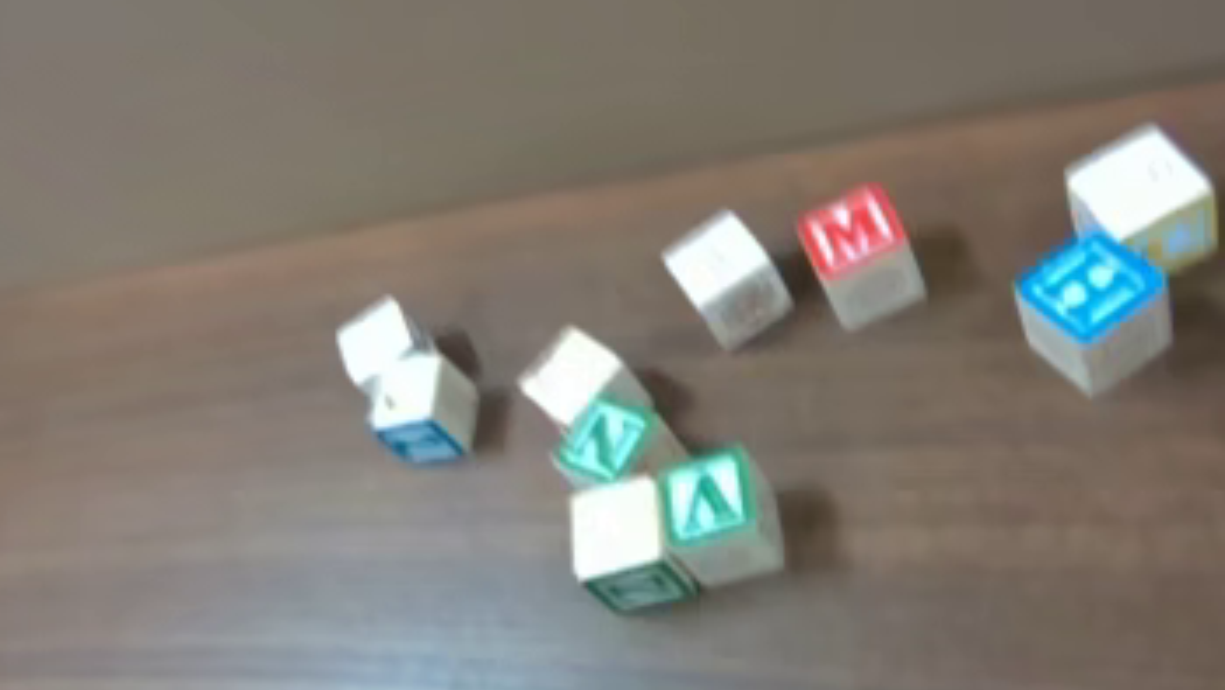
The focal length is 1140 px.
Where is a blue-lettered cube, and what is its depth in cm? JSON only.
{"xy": [1093, 292], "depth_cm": 32.8}
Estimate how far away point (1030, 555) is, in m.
0.330
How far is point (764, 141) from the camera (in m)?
0.464
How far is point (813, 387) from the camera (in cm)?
39.5
